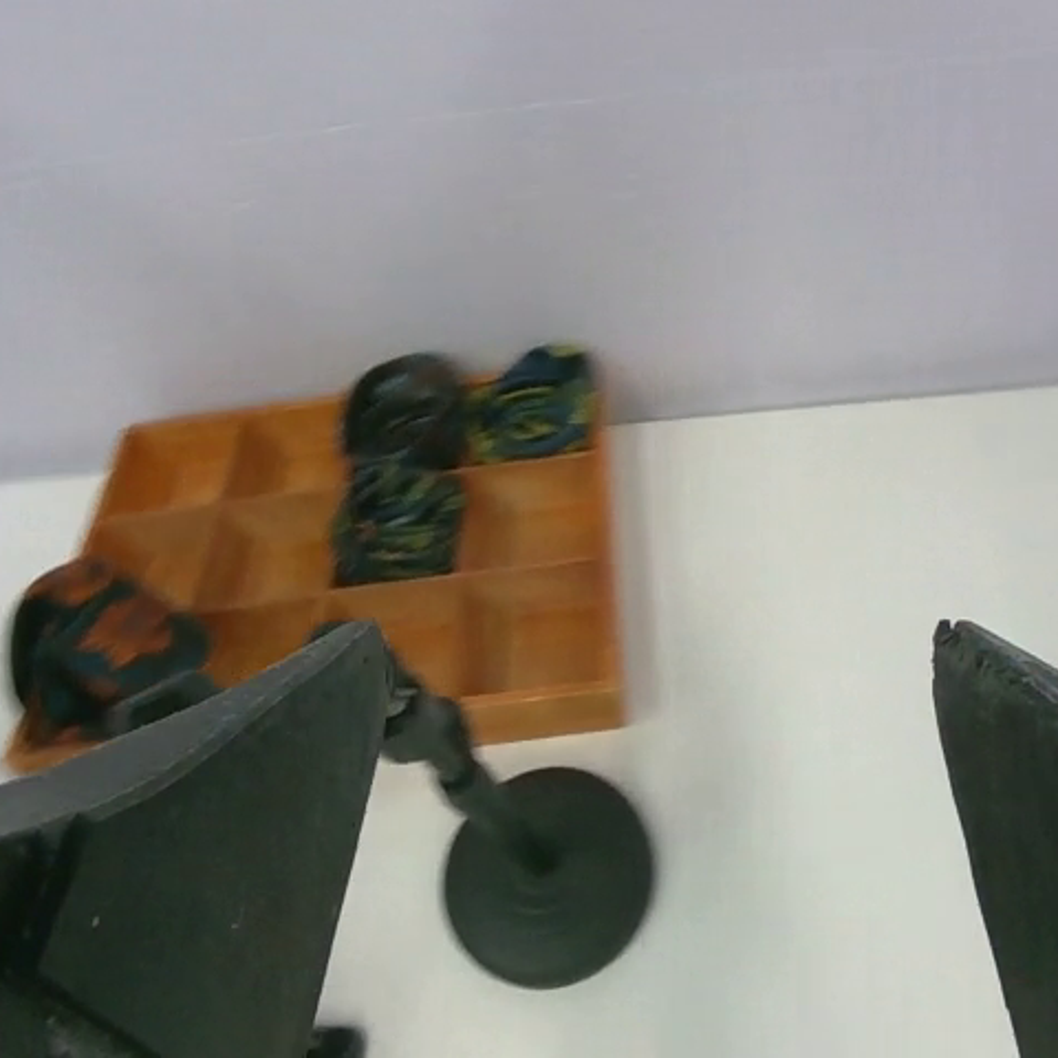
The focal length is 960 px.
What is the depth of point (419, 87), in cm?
50.8
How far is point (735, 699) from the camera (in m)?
0.55
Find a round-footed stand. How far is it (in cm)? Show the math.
Location: (545, 924)
Opposite edges: (475, 960), (626, 800)
Span in the image = √((626 - 475)² + (960 - 800)²) = 220 px
Real span ≈ 10.8 cm
Depth = focal length · real span / span in the image = 960 · 10.8 / 220 = 47.1 cm
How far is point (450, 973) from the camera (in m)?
0.48
